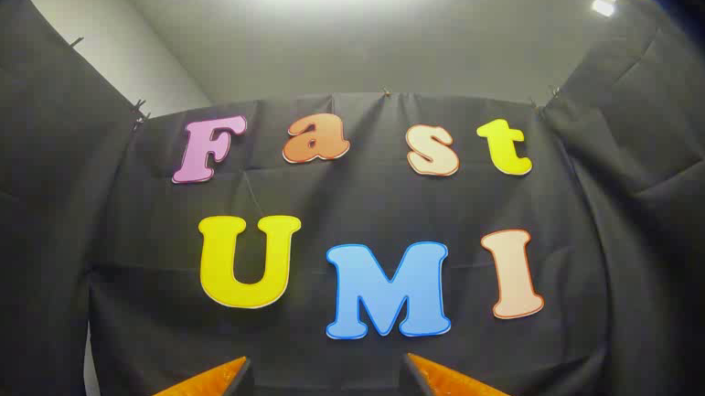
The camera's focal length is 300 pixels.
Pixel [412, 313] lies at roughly 29.1 inches from the camera.
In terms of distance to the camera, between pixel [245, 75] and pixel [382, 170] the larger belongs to pixel [245, 75].
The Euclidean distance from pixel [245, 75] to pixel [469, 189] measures 87.4 inches.
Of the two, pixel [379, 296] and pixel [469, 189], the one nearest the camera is pixel [379, 296].
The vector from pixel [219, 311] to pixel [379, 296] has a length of 18.2 inches.
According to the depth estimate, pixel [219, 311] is 29.3 inches from the camera.
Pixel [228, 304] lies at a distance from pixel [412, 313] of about 20.7 inches.
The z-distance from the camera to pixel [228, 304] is 29.7 inches.
